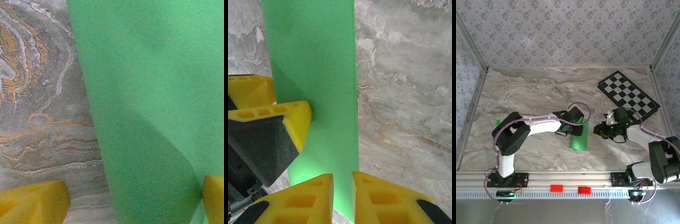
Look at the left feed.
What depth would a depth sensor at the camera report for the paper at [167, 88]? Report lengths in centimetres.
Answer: 8.7 centimetres
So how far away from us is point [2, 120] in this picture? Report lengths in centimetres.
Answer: 8.8 centimetres
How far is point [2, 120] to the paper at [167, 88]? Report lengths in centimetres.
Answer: 7.0 centimetres
